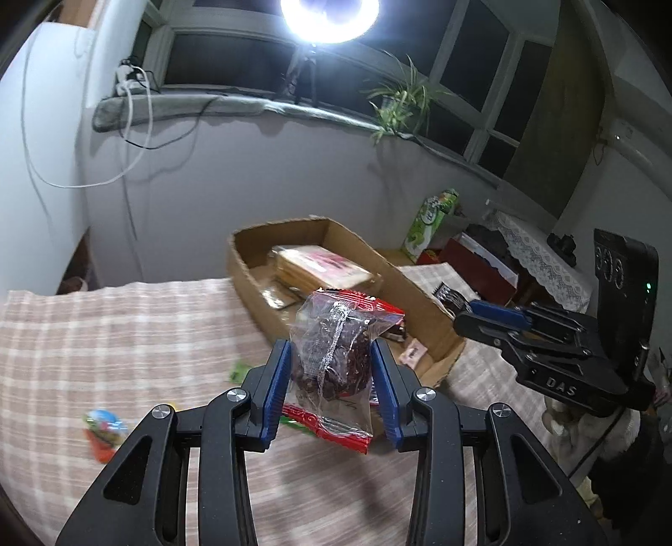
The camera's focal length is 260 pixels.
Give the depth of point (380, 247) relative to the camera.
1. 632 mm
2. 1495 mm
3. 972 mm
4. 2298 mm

3

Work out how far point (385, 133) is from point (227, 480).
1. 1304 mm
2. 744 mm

2

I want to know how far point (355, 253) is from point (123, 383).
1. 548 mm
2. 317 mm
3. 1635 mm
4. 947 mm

2

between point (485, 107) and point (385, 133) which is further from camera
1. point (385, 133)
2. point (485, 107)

2

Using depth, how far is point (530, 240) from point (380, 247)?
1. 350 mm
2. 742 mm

2

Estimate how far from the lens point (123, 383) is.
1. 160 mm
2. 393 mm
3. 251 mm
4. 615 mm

1

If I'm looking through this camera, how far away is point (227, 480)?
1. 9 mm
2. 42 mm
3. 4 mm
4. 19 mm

2

